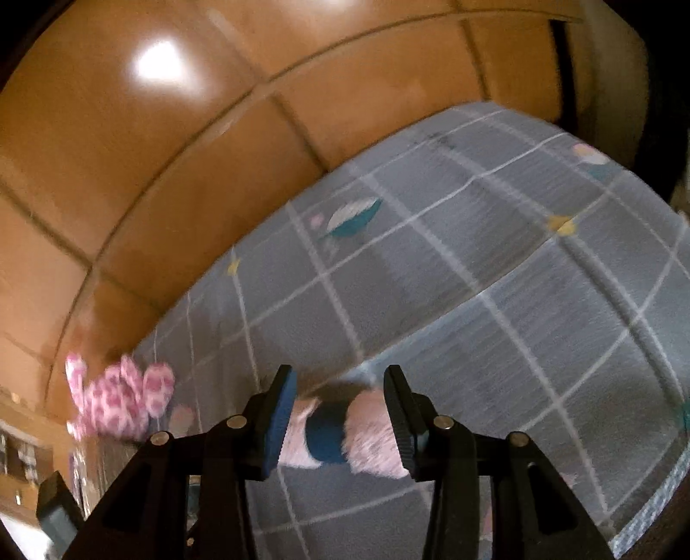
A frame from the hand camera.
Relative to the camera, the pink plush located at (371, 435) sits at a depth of 0.13 m.
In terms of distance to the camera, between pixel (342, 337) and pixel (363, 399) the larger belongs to pixel (342, 337).
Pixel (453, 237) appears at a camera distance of 0.21 m.
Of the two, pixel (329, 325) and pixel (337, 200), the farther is pixel (337, 200).
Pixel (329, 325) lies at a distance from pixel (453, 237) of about 0.13 m.
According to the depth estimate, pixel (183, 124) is 0.24 m from the camera.
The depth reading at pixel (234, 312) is 0.30 m.
